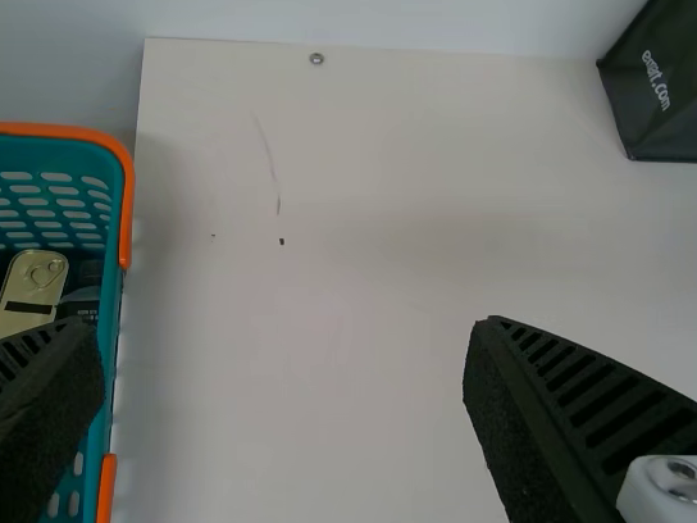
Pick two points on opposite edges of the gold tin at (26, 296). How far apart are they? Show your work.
True span: about 5.7 cm
Edge pixels: (1, 289), (57, 306)
Span in the image = sqrt((57 - 1)^2 + (306 - 289)^2) = 59 px
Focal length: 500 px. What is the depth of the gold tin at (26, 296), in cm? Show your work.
Depth = focal length * true span / span in the image = 500 * 5.7 / 59 = 48.3 cm
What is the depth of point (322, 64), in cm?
50.8
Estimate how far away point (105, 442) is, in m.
0.310
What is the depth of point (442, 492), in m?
0.370
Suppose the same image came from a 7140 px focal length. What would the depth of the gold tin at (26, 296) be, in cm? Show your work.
Depth = focal length * true span / span in the image = 7140 * 5.7 / 59 = 689.8 cm
